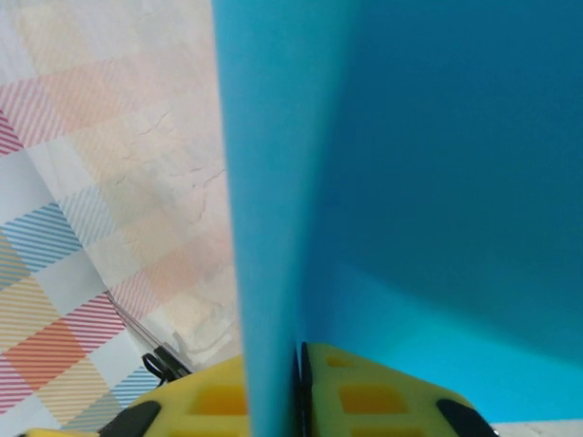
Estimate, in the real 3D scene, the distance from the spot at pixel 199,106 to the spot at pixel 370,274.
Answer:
About 85 millimetres
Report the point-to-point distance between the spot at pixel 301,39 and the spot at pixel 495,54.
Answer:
About 44 millimetres
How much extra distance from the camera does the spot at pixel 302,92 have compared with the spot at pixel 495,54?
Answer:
About 34 millimetres
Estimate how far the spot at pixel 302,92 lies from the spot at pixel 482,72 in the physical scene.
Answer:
About 44 millimetres
